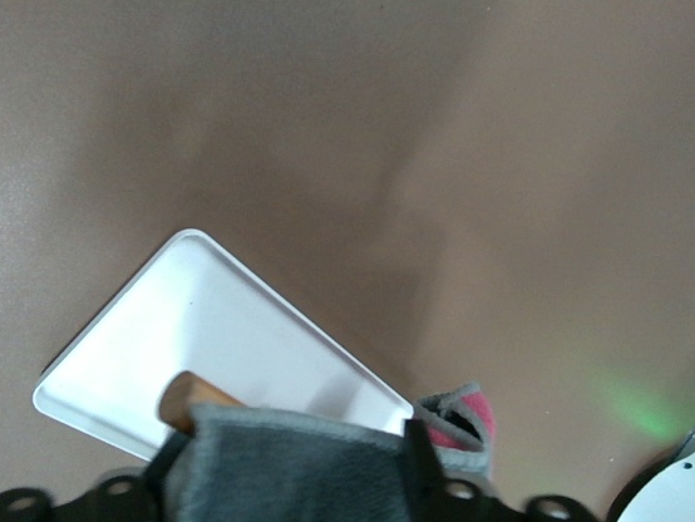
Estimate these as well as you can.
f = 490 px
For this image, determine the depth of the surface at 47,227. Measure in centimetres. 19.0 centimetres
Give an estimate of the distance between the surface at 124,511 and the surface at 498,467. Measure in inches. 13.5 inches
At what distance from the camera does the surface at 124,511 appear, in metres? 0.101 metres
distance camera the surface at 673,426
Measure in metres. 0.484 metres
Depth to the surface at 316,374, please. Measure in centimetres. 26.6 centimetres
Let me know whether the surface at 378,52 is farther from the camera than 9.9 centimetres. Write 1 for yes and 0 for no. 1
